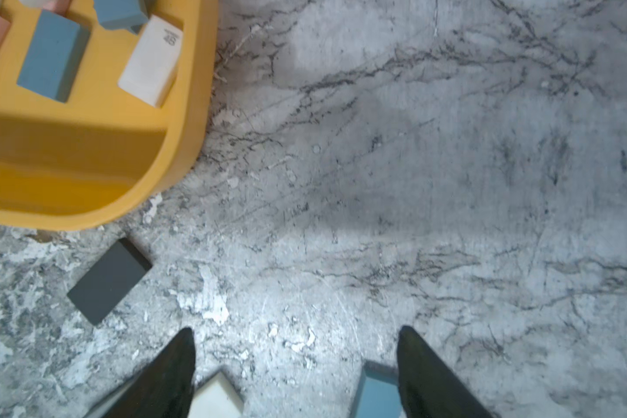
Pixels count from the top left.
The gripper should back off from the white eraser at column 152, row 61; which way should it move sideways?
right
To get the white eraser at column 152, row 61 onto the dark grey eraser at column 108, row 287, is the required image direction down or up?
down
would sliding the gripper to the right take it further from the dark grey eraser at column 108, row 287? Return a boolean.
true
